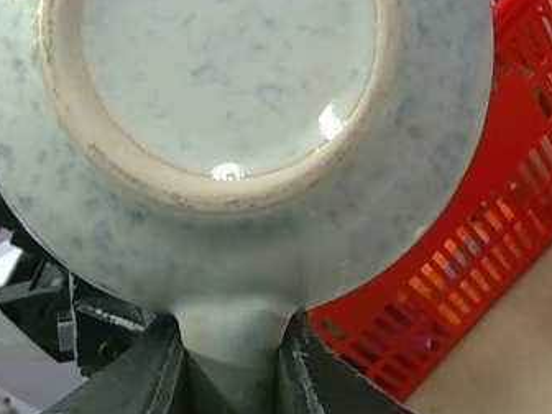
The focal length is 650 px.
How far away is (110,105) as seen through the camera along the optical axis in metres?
0.09

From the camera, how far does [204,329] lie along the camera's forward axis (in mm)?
109

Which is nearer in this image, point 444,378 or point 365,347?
point 365,347

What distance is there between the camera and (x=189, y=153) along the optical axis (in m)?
0.10

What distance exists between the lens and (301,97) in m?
0.10

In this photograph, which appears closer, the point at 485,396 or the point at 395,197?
the point at 395,197

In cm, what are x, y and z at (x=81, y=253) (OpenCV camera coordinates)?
(-3.2, 0.8, 10.4)

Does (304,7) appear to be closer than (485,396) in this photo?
Yes

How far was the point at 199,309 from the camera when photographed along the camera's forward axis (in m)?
0.11

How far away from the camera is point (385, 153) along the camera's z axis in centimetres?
10.4

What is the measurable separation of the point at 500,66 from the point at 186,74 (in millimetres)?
479

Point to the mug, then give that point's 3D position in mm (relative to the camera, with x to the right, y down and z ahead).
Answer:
(211, 40), at (-10, -24, 94)

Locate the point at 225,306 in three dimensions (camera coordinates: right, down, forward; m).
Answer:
(-0.008, 0.016, 0.107)

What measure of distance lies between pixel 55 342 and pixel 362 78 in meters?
0.29

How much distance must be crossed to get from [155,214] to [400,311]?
0.51m

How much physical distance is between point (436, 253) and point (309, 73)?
19.99 inches

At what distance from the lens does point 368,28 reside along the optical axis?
0.316ft

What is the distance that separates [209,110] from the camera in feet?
0.31
